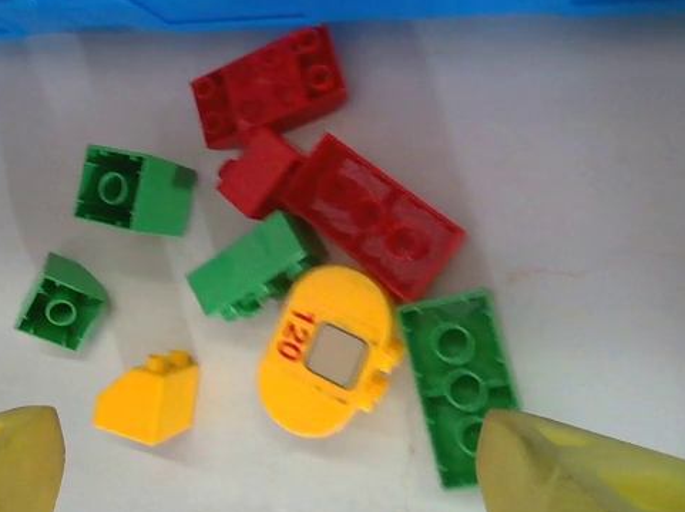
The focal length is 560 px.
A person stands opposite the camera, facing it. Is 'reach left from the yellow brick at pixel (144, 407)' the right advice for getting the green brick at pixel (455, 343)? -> Yes
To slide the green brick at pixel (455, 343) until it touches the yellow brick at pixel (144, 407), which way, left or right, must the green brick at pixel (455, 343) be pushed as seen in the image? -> Left
